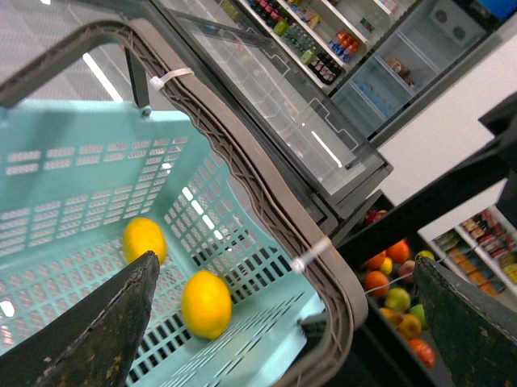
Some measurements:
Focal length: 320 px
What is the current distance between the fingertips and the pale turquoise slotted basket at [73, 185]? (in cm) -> approximately 31.6 cm
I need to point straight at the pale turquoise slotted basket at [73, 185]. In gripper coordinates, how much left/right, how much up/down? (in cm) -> left 20.5 cm, down 9.0 cm
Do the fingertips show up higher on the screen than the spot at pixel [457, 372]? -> yes
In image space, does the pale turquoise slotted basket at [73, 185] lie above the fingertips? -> yes
